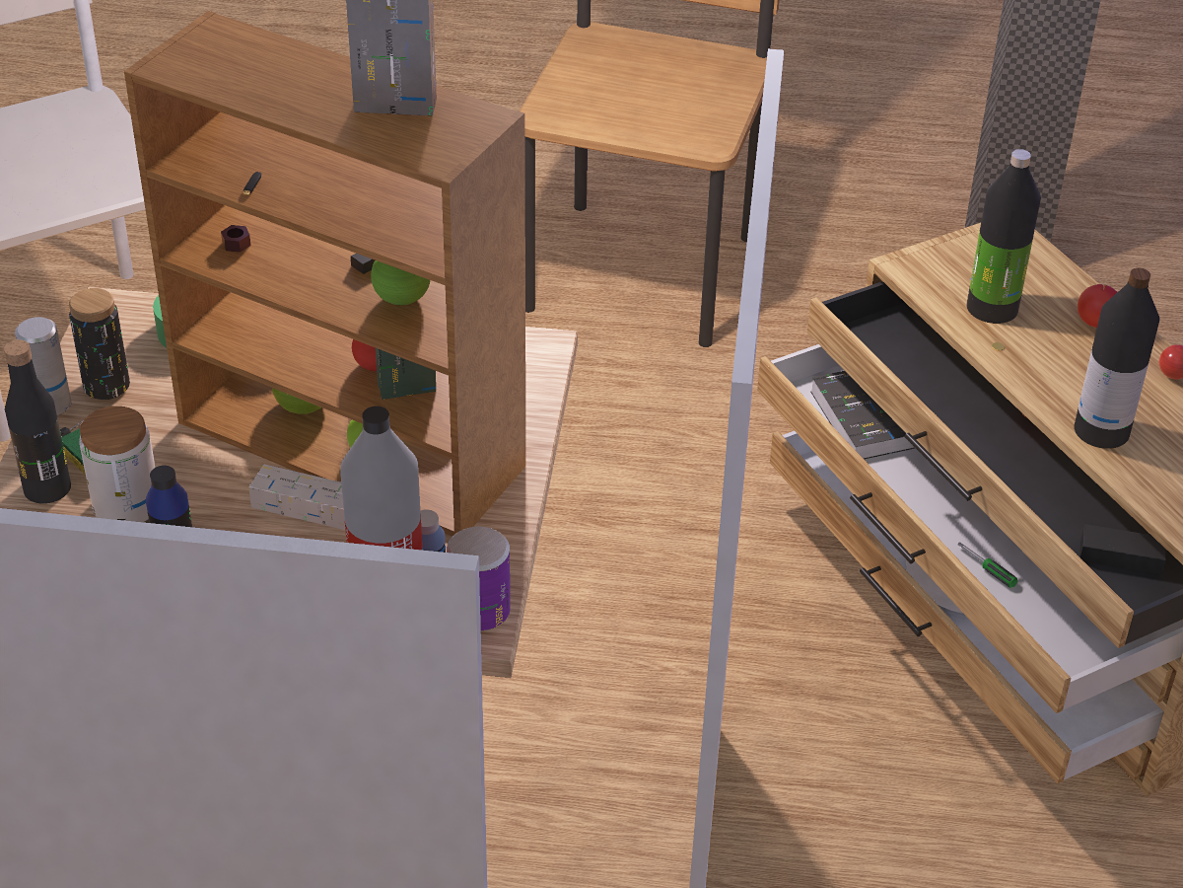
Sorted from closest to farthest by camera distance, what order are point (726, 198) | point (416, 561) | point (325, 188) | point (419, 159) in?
point (416, 561), point (419, 159), point (325, 188), point (726, 198)

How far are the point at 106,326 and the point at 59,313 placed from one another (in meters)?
1.628

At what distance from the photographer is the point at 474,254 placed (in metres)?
2.316

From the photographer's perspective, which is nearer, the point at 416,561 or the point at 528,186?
the point at 416,561

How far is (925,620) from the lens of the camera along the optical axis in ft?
11.216

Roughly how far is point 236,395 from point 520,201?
22.90 inches

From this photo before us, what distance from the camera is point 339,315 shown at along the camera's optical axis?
2453 millimetres

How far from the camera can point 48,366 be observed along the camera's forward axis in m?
2.662

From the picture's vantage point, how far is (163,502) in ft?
8.053

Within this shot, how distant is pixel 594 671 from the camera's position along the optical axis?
351.7cm

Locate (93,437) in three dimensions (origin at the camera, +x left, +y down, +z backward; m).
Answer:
(0.606, -0.008, -2.487)

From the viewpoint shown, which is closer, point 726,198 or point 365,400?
point 365,400

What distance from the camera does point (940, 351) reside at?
3.544 metres

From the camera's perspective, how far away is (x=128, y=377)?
2757 mm

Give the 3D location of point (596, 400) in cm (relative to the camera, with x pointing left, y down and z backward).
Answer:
(-1.1, -8.7, -405.0)

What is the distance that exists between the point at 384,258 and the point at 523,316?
0.778 ft

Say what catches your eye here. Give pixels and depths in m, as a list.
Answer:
- jar (99, 343): 2.678 m

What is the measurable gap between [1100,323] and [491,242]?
1171 millimetres
